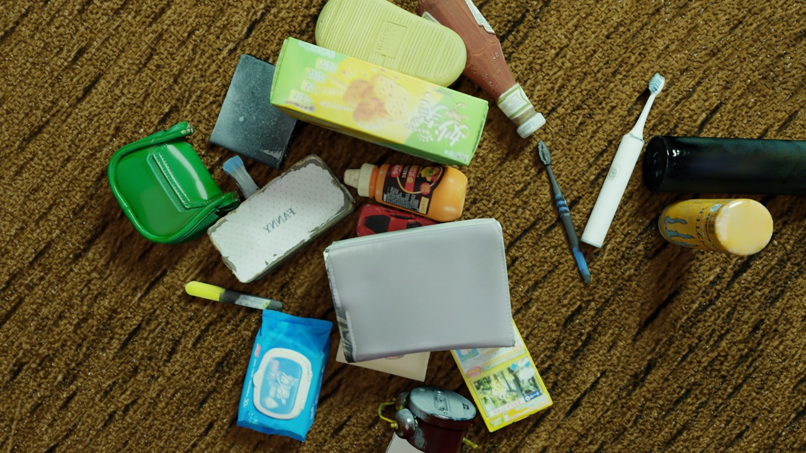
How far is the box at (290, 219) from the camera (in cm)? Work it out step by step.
Opposite edges: (223, 260), (337, 178)
Real size ≈ 17.1 cm
Apparent size = sqrt((337 - 223)^2 + (260 - 178)^2) = 140 px
Focal length ≈ 580 px
Depth = focal length * real size / apparent size = 580 * 17.1 / 140 = 70.8 cm
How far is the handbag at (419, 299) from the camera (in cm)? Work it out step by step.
Opposite edges: (333, 302), (508, 282)
Real size ≈ 20.3 cm
Apparent size = sqrt((508 - 333)^2 + (302 - 282)^2) = 176 px
Depth = focal length * real size / apparent size = 580 * 20.3 / 176 = 66.9 cm
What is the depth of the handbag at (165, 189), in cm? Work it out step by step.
Opposite edges: (137, 140), (200, 235)
Real size ≈ 13.8 cm
Apparent size = sqrt((200 - 137)^2 + (235 - 140)^2) = 114 px
Depth = focal length * real size / apparent size = 580 * 13.8 / 114 = 70.2 cm
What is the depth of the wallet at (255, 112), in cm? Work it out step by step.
Opposite edges: (273, 65), (239, 155)
Real size ≈ 11.8 cm
Apparent size = sqrt((273 - 239)^2 + (155 - 65)^2) = 96 px
Depth = focal length * real size / apparent size = 580 * 11.8 / 96 = 71.3 cm
